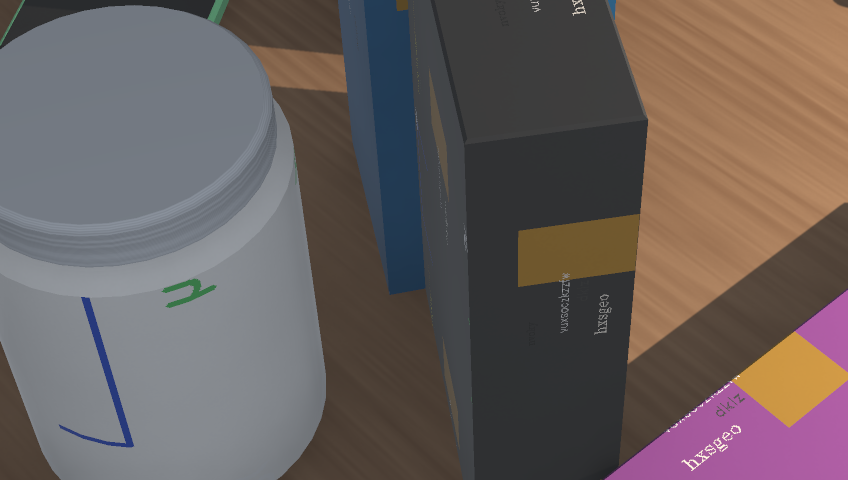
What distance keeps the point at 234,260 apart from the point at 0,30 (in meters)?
0.255

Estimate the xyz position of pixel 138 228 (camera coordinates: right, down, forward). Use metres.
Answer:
(-0.066, -0.003, 0.386)

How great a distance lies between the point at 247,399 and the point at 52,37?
4.21 inches

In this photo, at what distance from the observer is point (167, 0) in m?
0.615

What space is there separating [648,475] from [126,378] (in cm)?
13.8

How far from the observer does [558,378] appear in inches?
16.22

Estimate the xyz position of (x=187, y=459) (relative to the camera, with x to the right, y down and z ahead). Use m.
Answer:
(-0.064, 0.059, 0.451)

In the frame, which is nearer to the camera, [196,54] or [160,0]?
[196,54]

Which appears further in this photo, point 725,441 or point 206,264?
point 725,441

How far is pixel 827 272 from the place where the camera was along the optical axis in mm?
529

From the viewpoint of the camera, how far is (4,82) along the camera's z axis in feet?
1.371

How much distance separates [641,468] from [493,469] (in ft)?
0.129

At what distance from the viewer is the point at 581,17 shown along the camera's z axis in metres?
0.368

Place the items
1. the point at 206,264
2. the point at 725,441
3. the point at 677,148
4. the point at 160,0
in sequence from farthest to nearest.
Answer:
1. the point at 160,0
2. the point at 677,148
3. the point at 725,441
4. the point at 206,264

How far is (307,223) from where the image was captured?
551 millimetres

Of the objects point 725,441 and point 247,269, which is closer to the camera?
point 247,269

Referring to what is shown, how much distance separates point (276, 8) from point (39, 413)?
8.65 inches

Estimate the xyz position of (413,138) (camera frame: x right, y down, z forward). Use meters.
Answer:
(-0.003, -0.029, 0.479)

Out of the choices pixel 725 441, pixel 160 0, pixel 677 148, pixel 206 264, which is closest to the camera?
pixel 206 264

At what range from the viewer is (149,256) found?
0.394m

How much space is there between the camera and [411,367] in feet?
1.676

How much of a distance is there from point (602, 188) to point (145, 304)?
11.5cm

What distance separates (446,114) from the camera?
0.375 metres
